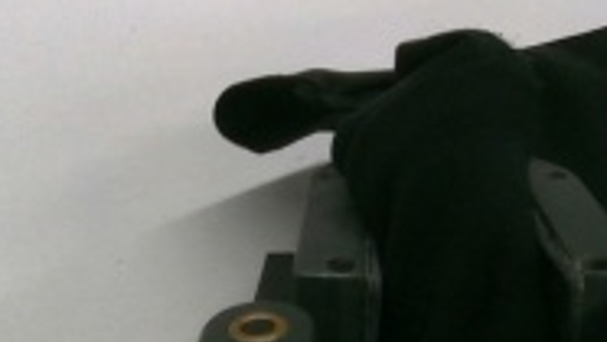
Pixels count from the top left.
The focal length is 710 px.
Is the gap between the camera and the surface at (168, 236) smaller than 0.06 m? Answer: No
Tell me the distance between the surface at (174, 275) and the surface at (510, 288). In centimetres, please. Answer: 7.4 cm
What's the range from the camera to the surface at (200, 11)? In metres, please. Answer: 0.181 m
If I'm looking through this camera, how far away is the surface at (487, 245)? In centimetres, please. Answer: 8.3 cm
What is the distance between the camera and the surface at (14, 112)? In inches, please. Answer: 6.1 in
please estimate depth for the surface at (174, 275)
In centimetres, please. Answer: 13.6 cm
